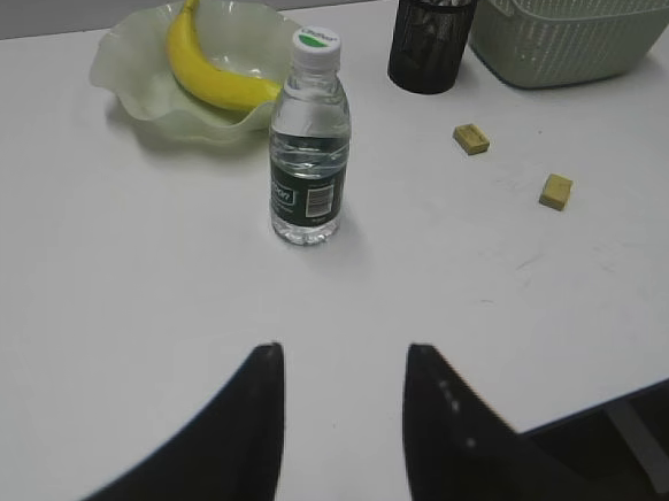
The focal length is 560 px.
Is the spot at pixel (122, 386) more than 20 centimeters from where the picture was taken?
yes
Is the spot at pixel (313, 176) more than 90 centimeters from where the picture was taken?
no
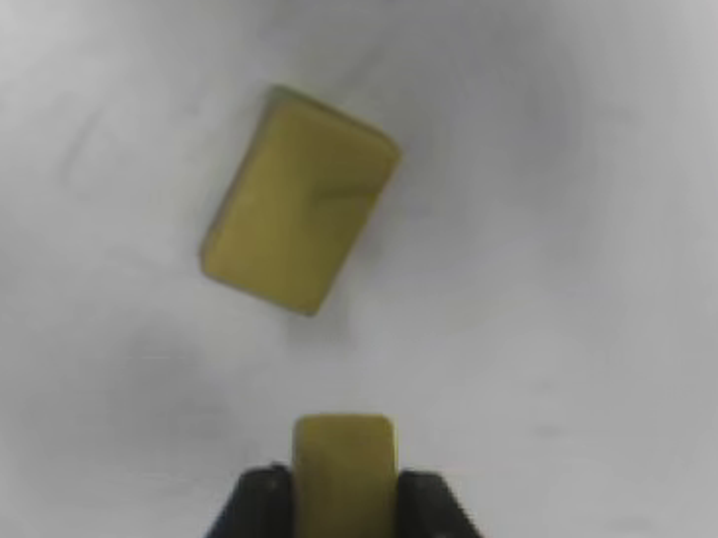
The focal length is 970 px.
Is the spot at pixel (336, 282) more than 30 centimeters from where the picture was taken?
no
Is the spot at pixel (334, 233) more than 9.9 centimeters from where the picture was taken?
yes
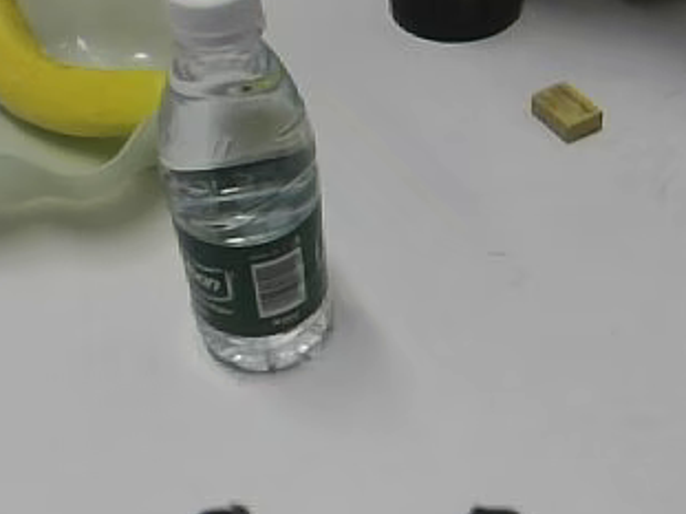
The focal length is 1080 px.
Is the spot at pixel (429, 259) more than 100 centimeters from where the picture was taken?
no
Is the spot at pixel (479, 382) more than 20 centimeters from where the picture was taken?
yes
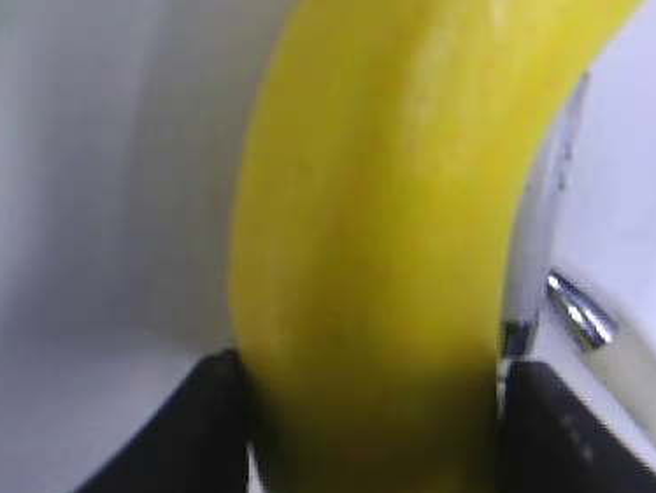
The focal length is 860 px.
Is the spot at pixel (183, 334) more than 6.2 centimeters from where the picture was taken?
yes
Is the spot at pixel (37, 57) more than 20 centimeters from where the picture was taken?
no
